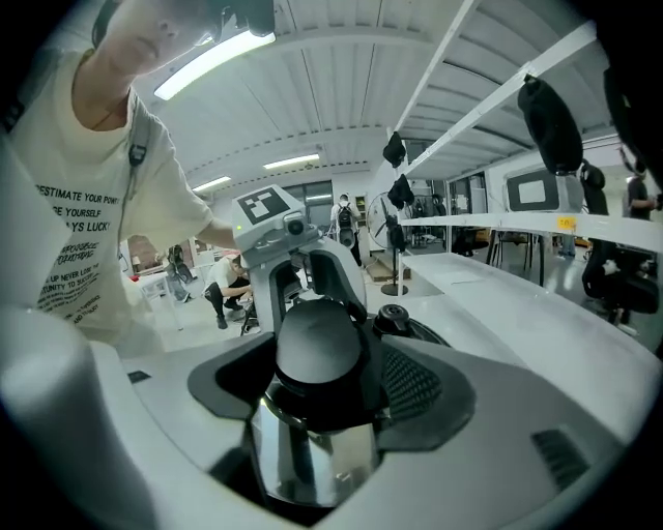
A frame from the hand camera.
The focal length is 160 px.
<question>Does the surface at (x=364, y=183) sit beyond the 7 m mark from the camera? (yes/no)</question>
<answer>no</answer>
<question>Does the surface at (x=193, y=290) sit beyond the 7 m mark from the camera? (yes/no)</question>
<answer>no</answer>
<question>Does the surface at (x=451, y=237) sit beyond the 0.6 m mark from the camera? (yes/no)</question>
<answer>yes</answer>
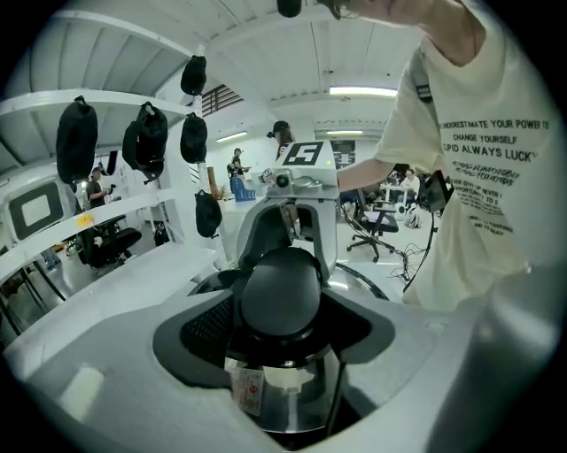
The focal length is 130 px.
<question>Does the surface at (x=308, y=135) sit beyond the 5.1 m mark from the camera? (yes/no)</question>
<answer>no</answer>
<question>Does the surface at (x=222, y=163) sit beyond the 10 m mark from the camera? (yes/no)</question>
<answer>no</answer>
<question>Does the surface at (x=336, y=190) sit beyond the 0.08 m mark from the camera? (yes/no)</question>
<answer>yes</answer>
